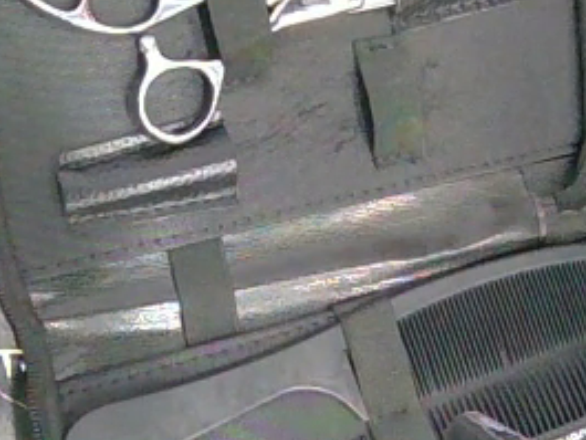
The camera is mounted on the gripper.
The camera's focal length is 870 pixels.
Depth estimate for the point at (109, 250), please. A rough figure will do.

About 26 cm.

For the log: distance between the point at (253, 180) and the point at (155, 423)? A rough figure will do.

About 8 cm.

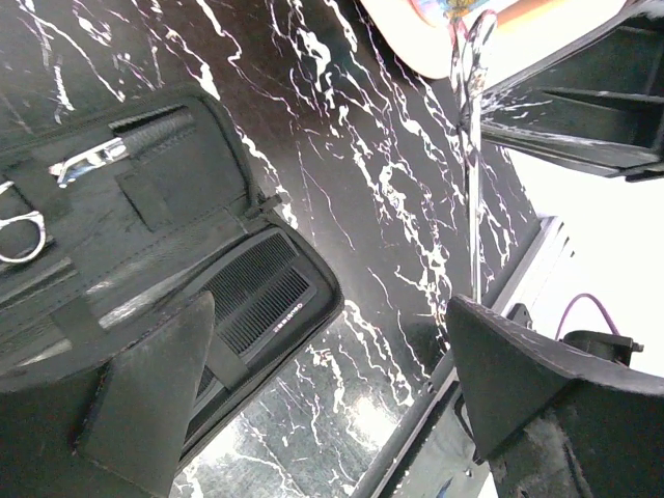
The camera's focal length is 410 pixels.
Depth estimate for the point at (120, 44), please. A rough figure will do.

About 28 cm.

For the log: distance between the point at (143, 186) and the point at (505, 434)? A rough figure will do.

About 26 cm.

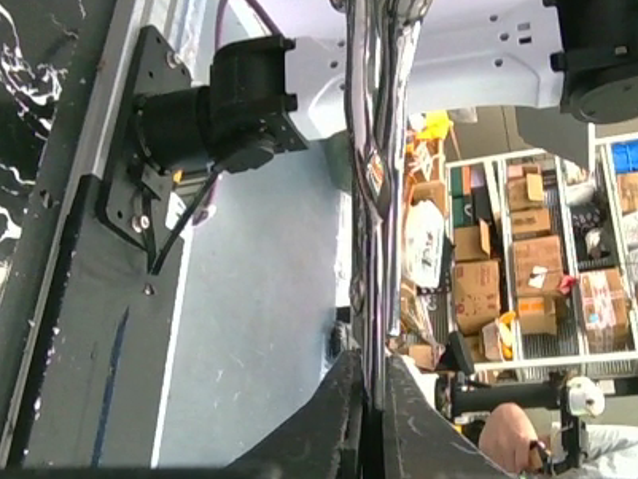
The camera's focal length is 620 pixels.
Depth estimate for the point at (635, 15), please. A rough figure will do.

About 38 cm.

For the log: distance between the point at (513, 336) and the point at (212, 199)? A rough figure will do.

About 331 cm.

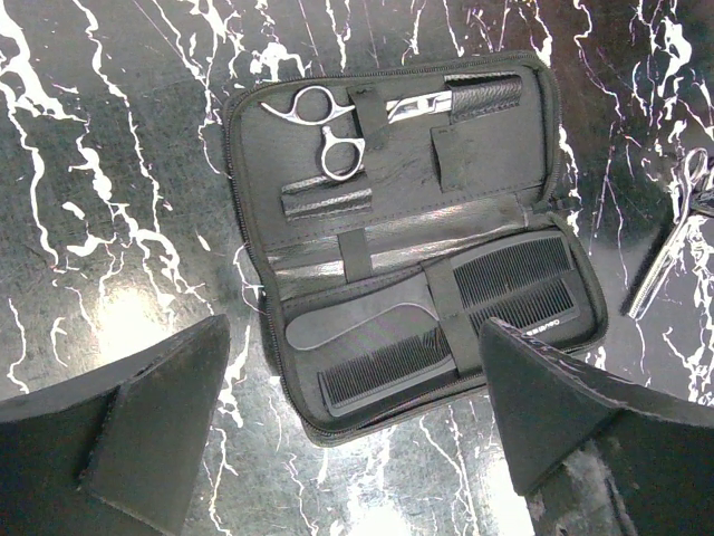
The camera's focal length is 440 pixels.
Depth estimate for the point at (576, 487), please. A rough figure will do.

About 9 cm.

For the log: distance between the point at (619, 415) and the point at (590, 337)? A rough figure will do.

About 25 cm.

